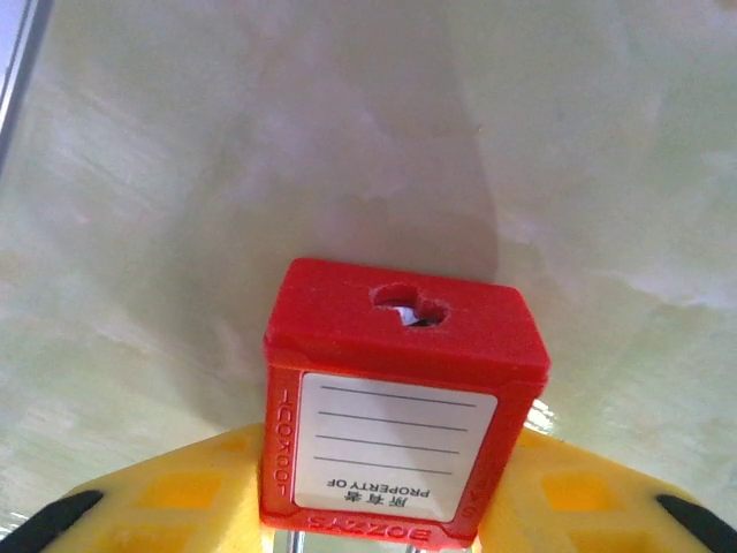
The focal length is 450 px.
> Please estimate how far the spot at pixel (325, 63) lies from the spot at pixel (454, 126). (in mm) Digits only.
20
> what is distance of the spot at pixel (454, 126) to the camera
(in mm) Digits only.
64
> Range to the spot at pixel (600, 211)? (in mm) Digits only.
70
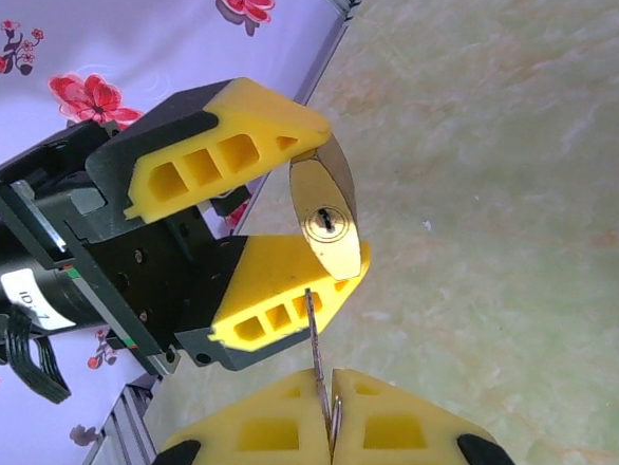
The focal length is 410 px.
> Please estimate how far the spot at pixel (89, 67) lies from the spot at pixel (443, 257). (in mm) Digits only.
508
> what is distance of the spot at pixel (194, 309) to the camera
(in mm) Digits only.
163
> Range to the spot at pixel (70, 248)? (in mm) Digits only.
129
